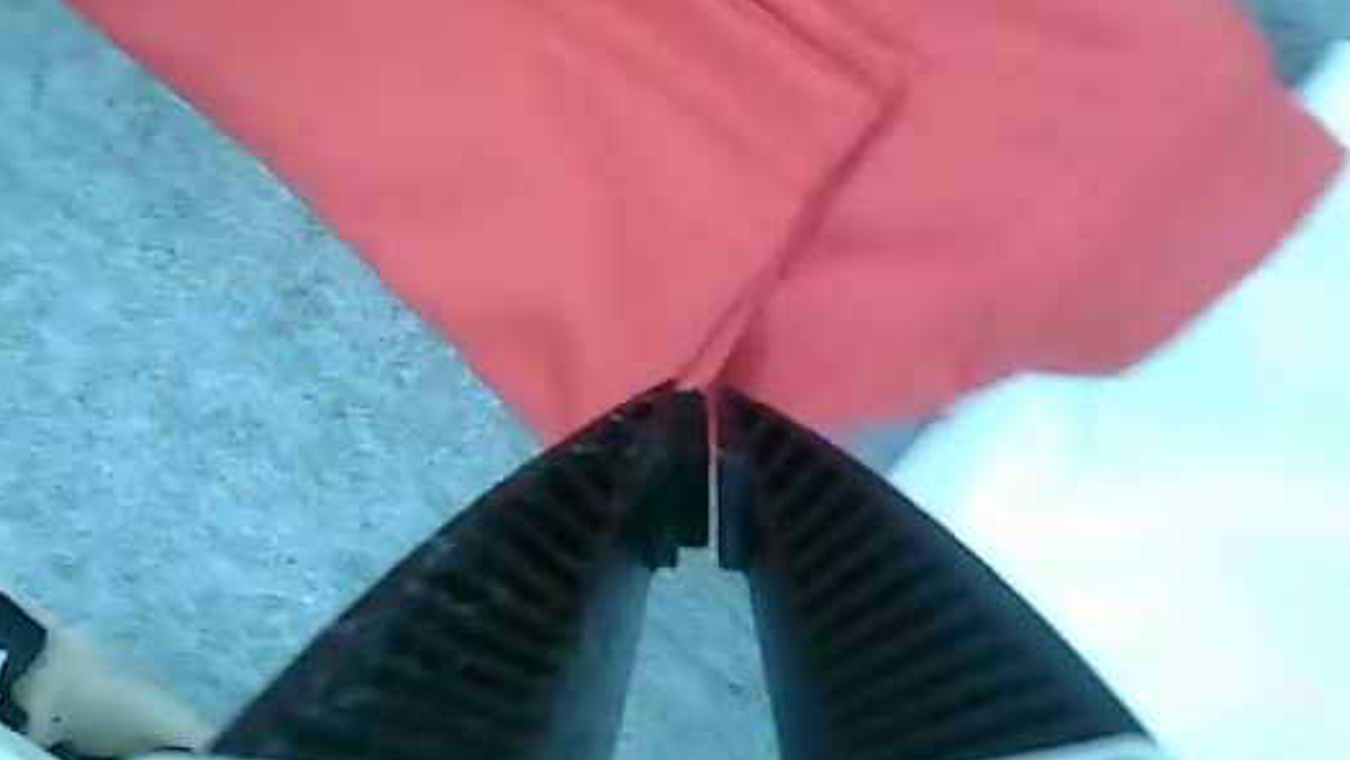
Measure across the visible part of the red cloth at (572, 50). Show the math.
Real size ~ 17.3 cm
Edge pixels: (127, 50), (1261, 50)
Size in the image = 1261 - 127 = 1134 px
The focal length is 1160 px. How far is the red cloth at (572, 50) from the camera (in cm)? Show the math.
Depth = focal length * real size / size in the image = 1160 * 17.3 / 1134 = 17.7 cm
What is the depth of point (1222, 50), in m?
0.17
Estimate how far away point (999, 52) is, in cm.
17.8
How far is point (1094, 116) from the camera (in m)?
0.18
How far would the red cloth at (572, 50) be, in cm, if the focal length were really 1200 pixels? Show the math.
Depth = focal length * real size / size in the image = 1200 * 17.3 / 1134 = 18.3 cm
